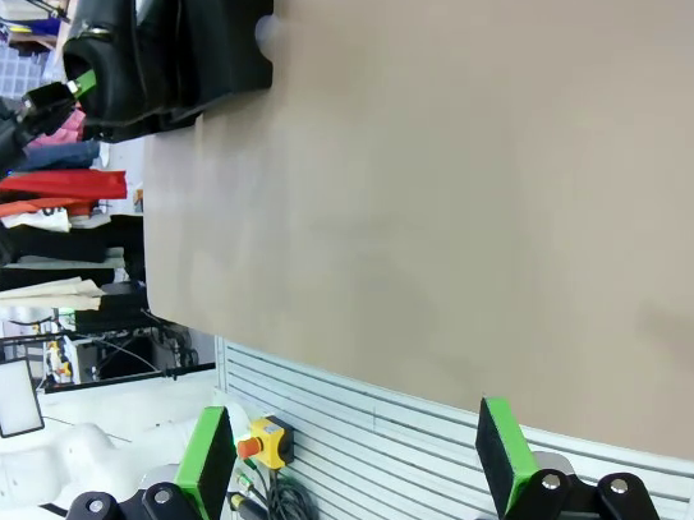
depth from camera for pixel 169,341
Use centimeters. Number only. 316.0
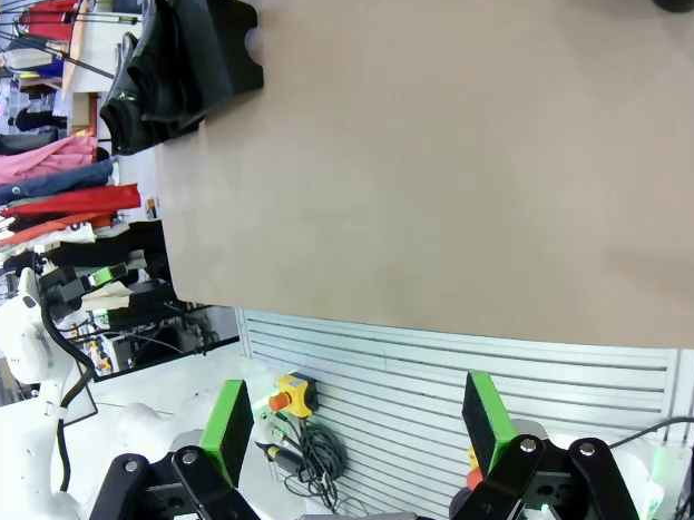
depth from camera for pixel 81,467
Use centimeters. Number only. 80.1
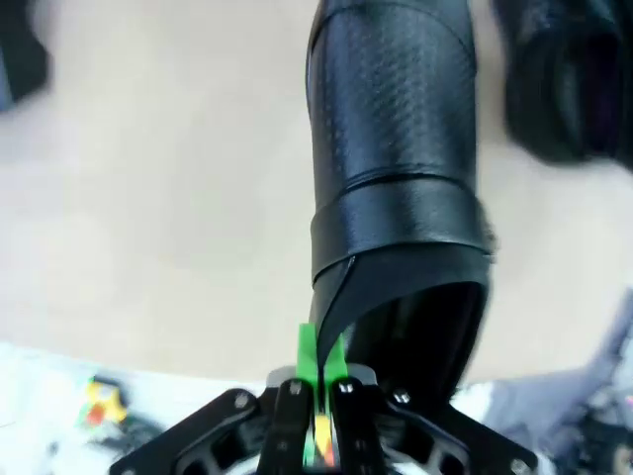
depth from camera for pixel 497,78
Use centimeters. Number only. 24.8
